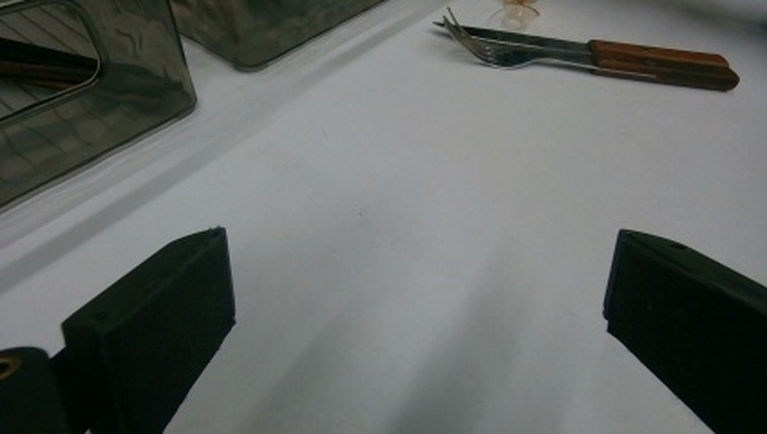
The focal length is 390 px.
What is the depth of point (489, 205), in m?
0.171
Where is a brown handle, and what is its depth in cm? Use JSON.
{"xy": [624, 60], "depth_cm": 24.7}
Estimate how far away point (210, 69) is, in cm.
20.6
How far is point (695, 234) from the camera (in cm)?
17.6
